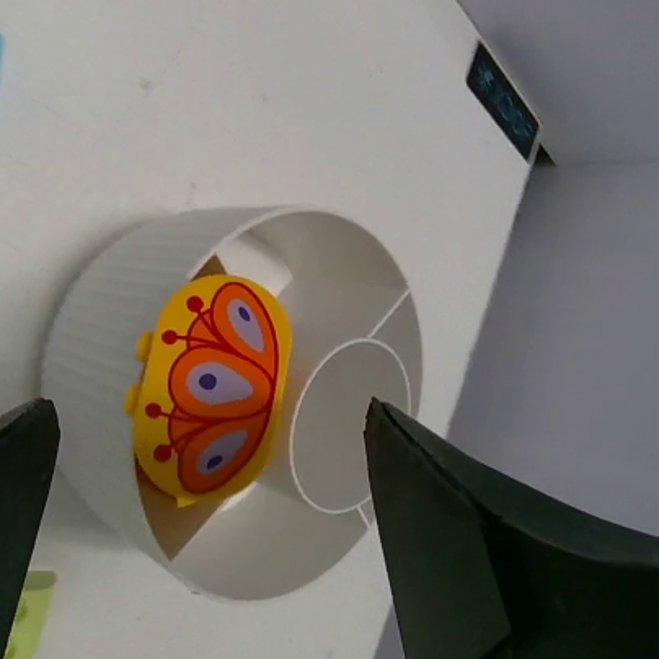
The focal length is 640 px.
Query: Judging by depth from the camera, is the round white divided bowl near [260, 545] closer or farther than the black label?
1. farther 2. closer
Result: 2.
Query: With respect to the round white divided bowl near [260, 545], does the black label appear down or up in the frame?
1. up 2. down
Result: 1.
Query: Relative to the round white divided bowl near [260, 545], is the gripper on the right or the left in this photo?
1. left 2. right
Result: 1.
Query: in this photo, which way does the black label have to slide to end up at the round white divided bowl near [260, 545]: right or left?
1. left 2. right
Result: 1.
